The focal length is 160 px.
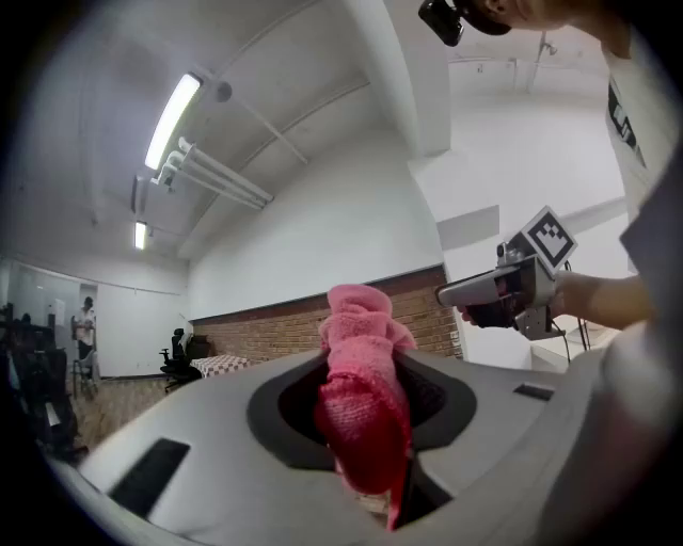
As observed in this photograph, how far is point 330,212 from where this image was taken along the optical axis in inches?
55.92

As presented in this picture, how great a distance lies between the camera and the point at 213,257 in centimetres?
249.0

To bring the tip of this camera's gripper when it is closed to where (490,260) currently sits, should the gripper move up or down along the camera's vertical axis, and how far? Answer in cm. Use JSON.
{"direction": "up", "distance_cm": 10.4}

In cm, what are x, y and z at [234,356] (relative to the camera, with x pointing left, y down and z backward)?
(174.7, 134.1, -197.4)

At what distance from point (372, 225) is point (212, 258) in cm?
304.8

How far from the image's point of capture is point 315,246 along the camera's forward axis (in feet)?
4.702

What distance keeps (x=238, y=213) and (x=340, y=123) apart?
2058mm

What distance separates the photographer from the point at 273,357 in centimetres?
163.8

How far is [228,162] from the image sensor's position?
1.568 meters

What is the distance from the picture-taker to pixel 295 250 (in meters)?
1.540

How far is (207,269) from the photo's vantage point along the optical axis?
2580 millimetres

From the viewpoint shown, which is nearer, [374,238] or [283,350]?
[374,238]

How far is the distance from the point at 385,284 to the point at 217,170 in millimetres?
1977

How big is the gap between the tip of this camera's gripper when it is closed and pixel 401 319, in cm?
116.3

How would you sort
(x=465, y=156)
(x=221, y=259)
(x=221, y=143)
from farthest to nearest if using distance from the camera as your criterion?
(x=221, y=259) > (x=221, y=143) > (x=465, y=156)

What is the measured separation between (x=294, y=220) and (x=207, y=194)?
1.833 m

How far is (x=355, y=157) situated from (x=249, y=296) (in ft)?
6.513

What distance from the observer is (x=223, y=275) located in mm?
2189

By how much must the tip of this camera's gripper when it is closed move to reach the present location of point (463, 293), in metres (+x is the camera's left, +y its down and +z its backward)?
(-0.131, -0.024, -0.059)

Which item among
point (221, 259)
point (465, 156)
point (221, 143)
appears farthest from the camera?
point (221, 259)

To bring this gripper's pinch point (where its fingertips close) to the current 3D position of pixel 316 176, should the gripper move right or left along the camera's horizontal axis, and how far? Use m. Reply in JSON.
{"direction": "left", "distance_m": 0.359}

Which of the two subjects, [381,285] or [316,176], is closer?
[381,285]

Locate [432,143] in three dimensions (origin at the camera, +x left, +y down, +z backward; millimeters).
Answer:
(-543, -817, -813)

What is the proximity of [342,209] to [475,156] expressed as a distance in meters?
1.104

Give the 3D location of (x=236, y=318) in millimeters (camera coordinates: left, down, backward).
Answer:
(1696, 744, -2088)

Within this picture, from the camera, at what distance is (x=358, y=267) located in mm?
1225
